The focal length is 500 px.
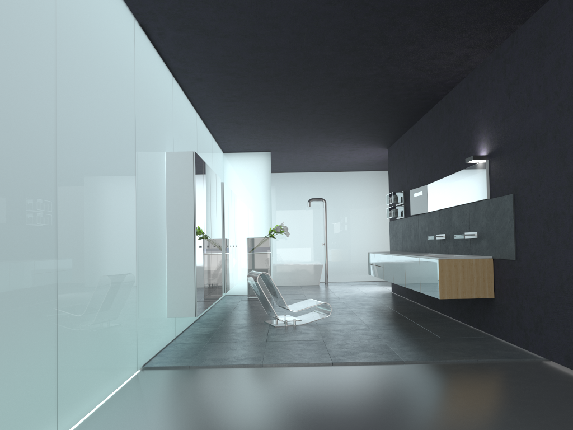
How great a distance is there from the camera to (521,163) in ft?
19.1

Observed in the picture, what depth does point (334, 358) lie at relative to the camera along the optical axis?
221 inches

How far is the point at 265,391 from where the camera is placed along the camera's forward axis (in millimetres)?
4470

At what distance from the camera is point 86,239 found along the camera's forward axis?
3937 mm

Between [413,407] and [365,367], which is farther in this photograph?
[365,367]

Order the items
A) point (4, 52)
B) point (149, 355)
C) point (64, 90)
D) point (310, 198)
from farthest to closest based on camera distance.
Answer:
point (310, 198) → point (149, 355) → point (64, 90) → point (4, 52)

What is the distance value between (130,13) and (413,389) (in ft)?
15.4

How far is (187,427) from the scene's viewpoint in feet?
11.8

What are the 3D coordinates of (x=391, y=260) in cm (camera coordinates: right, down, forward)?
(202, 67, 952)

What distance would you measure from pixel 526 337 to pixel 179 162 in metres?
4.83

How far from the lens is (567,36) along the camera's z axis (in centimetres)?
486

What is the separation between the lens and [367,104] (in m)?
8.91

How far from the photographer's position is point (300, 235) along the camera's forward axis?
55.6 feet

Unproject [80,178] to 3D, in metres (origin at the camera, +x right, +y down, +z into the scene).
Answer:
(-1.60, -0.37, 3.85)

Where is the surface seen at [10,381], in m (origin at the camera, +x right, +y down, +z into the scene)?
(-1.57, 0.88, 2.82)

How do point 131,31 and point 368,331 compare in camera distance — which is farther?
point 368,331

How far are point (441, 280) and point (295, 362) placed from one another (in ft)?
8.00

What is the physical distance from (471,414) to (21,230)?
339 centimetres

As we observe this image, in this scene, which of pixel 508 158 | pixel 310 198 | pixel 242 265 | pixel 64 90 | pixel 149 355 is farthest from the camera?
pixel 310 198

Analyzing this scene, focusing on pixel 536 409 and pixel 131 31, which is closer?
pixel 536 409

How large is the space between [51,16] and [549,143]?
4.77m

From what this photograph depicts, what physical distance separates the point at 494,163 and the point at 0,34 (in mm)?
5781

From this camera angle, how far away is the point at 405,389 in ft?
14.6
